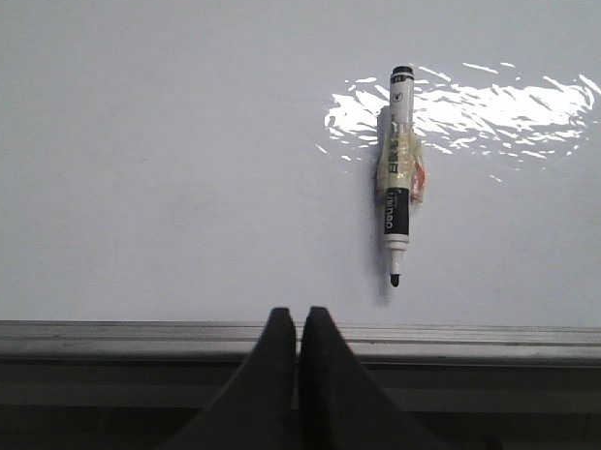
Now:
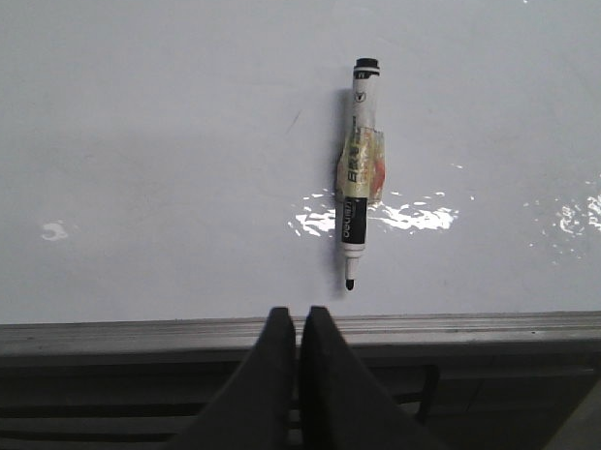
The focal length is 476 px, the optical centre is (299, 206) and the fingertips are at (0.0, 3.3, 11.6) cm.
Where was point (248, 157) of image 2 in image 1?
[291, 161]
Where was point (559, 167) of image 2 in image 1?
out of view
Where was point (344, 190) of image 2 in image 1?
[385, 184]
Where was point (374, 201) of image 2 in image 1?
[416, 199]
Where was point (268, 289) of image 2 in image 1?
[305, 291]
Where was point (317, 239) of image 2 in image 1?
[358, 241]
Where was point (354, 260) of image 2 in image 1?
[398, 253]
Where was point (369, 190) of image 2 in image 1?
[411, 183]
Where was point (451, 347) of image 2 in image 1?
[513, 365]
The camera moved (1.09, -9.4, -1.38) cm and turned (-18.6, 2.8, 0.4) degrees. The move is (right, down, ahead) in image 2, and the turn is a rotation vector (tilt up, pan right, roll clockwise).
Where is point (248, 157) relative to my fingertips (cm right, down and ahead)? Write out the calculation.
Match in image 1: (291, 161)
Lens distortion: small
Corrected for the turn = (291, 161) rotated by (18.6, -2.8, -0.4) degrees = (265, -6)
Parallax in y = -6 - 157 = -163 px
Pixels from centre = -6 - 206 = -212 px
Depth = (focal length * move down - pixels from centre * move ahead) / parallax = (476 * (-9.4) - (-212) * (-1.38)) / (-163) = (-4474.4 - 292.56) / (-163) = -4766.96 / (-163) = 29.2 cm
Right of the camera = (x - centre x) * depth / focal length = (248 - 299) * 29.2 / 476 = -3.1 cm
Down from the camera = (y - centre y) * depth / focal length = (157 - 206) * 29.2 / 476 = -3.0 cm
From the fingertips = (right, down, depth) - fingertips = (-3.1, -3.0, 29.2) - (0.0, 3.3, 11.6) = (-3.1, -6.3, 17.6) cm
Between the fingers? no
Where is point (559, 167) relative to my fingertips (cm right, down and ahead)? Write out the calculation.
Match in image 1: out of view, so can't triangulate
Estimated depth: about 31.1 cm
Right of the camera: about 16.8 cm
Down from the camera: about -2.5 cm
From the fingertips = (right, down, depth) - fingertips = (16.8, -2.5, 31.1) - (0.0, 3.3, 11.6) = (16.8, -5.8, 19.5) cm
Between the fingers? no
